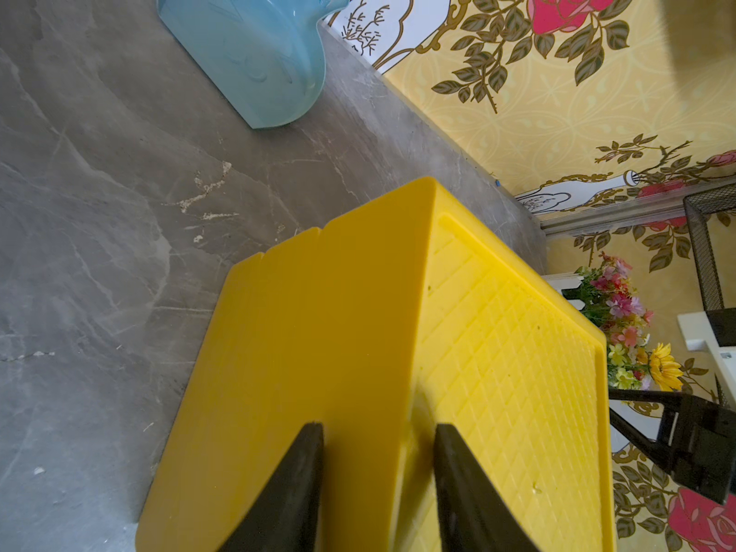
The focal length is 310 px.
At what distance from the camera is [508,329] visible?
12.8cm

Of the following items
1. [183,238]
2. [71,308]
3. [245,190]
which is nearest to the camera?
[71,308]

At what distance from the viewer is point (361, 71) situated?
0.394 meters

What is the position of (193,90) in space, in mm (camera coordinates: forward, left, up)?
(263, 149, 149)

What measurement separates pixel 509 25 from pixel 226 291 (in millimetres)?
419

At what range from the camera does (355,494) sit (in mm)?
79

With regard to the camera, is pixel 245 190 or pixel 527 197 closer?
pixel 245 190

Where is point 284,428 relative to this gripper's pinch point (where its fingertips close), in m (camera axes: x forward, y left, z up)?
(0.015, 0.031, -0.002)

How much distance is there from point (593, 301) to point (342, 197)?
0.482 metres

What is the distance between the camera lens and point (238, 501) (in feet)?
0.392

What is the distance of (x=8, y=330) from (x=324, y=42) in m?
0.375

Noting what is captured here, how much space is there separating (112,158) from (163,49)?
0.100 meters

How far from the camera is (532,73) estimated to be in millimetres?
408

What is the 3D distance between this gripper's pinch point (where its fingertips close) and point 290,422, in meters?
0.032

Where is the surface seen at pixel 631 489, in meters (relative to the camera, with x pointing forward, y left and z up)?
(0.570, -0.486, -0.369)

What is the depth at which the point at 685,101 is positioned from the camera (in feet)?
1.350

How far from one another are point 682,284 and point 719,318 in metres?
0.424

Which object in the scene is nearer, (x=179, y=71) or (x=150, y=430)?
(x=150, y=430)

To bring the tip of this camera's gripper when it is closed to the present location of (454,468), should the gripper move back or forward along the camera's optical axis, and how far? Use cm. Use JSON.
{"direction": "back", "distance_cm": 2.1}

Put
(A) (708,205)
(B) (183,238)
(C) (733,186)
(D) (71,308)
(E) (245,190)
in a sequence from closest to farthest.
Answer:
1. (D) (71,308)
2. (B) (183,238)
3. (E) (245,190)
4. (C) (733,186)
5. (A) (708,205)

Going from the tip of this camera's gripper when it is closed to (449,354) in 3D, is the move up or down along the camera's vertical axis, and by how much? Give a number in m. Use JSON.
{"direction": "up", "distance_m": 0.025}

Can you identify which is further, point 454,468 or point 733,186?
point 733,186

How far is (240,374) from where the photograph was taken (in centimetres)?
16.0

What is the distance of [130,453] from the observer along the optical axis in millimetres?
215

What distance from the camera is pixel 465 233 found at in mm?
113

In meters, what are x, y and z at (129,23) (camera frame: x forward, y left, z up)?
(0.237, 0.185, 0.184)

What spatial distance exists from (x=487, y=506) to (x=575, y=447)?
119mm
